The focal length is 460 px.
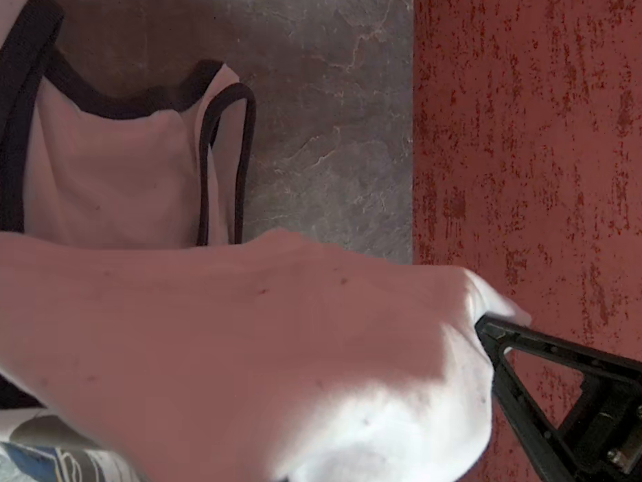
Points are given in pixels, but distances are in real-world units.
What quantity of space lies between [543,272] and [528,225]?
2.23 inches

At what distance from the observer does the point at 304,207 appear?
1.508 feet

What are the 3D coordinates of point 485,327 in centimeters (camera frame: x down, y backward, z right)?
(3.6, -23.1, 7.3)

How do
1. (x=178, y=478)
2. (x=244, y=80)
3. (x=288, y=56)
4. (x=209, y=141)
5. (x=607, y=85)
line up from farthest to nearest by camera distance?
(x=607, y=85), (x=288, y=56), (x=244, y=80), (x=209, y=141), (x=178, y=478)

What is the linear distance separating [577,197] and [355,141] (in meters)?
0.274

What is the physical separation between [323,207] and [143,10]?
248 millimetres

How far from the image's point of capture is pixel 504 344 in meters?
0.232

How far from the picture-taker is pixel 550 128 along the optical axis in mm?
610

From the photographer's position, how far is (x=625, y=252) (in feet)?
1.878

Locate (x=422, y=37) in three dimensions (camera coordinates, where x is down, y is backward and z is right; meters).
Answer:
(-0.283, -0.700, 0.144)

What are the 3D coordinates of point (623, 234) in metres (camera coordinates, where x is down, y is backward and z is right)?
(-0.010, -0.574, 0.328)

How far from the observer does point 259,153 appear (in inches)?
15.98

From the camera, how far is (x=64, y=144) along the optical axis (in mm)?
266

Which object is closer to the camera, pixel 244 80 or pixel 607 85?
pixel 244 80

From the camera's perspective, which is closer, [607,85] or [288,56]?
[288,56]

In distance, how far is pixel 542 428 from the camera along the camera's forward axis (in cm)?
22.5

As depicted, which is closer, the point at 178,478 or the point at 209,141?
the point at 178,478

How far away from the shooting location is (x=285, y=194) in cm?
43.8

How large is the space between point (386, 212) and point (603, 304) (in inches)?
10.14

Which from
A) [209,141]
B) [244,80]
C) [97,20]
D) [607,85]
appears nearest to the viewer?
[97,20]

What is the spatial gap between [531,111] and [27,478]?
632 millimetres

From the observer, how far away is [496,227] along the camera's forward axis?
25.58 inches

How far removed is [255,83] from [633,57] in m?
0.434
